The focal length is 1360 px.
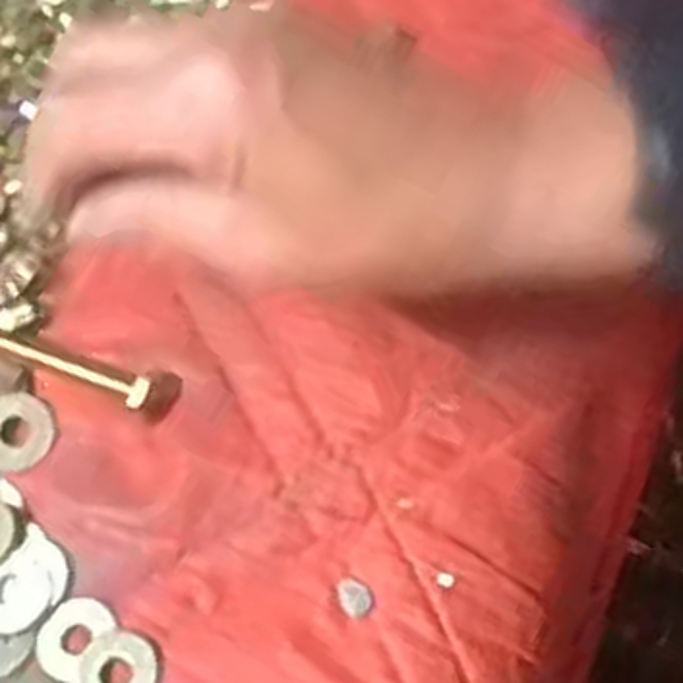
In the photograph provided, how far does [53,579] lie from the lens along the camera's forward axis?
1.257 ft

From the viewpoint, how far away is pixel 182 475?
0.391 m

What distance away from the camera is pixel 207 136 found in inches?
12.61

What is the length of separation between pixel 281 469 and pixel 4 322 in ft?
0.321

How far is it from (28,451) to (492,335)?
137mm

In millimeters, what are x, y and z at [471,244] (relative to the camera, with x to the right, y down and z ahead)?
(31, -23, 323)

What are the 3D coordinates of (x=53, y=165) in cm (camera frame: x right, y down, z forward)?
(-7.1, -4.4, 34.0)

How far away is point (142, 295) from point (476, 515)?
0.120 meters

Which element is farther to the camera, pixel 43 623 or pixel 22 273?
pixel 22 273

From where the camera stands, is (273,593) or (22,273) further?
(22,273)

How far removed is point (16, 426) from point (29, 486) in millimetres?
18

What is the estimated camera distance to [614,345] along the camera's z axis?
0.411m

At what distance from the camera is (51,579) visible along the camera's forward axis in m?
0.383

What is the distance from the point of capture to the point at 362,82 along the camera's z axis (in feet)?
1.081

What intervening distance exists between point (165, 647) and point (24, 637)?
3.8cm

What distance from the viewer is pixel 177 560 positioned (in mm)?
383

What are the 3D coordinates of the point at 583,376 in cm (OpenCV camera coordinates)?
(7.2, 1.0, 40.2)

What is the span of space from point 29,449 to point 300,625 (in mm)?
95

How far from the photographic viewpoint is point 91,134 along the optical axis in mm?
333

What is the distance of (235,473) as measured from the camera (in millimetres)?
390
